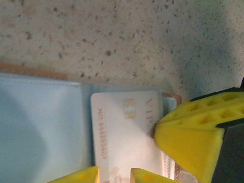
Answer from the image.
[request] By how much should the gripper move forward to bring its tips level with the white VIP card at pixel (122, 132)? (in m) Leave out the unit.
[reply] 0.026
